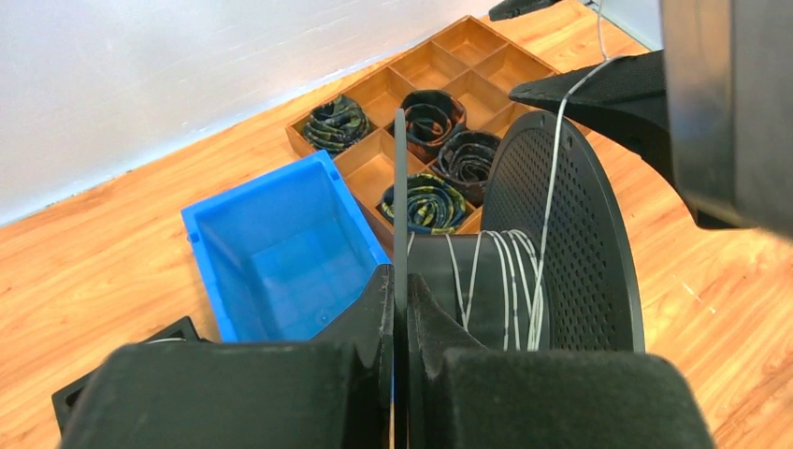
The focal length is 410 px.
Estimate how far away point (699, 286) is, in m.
0.46
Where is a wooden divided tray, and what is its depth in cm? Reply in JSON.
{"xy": [467, 63], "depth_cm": 57.4}
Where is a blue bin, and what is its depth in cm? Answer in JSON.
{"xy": [287, 250], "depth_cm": 48.4}
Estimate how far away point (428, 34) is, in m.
0.68
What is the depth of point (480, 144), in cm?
49.7
